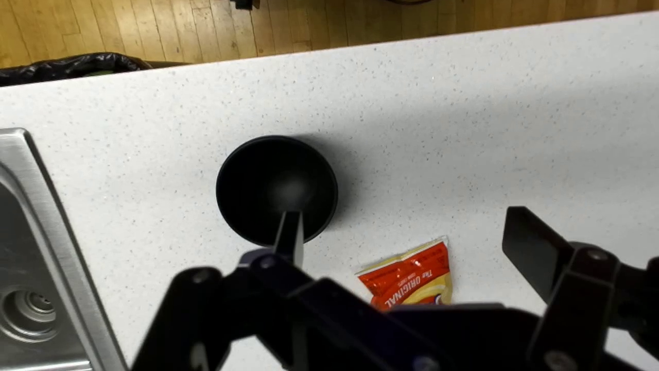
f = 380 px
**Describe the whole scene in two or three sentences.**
A speckled white countertop is seen from above, with a round black bowl on it and a red packet lying nearby, partly hidden by a dark gripper. Part of a stainless steel sink is at the left edge. Beyond the counter, at the top, is a wooden floor.

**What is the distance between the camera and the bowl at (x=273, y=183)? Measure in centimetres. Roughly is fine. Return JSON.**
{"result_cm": 43}

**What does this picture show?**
It shows a gripper's view down onto a pale counter that holds a black bowl and a small red packet marked "Original", next to a sink.

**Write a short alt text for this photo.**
A black bowl and a red packet on a white counter beside a metal sink, with a dark gripper in the foreground.

